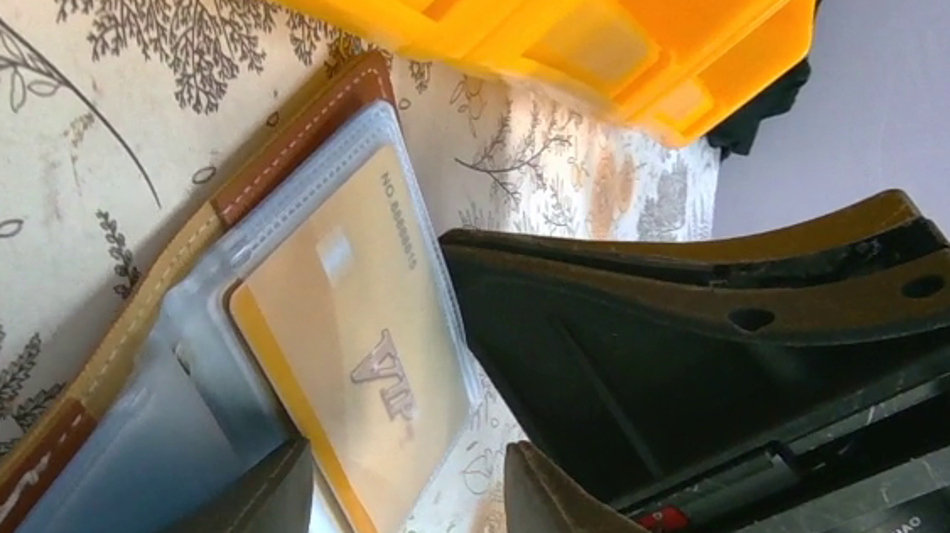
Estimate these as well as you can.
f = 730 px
If we only count the gripper's forward direction, how far is the tan credit card from the fingertips? No need to be exact. Reply in plain English. 2 centimeters ahead.
Relative to my gripper, is the tan credit card on the left or the right? Reply in plain English. Left, as far as I can tell.
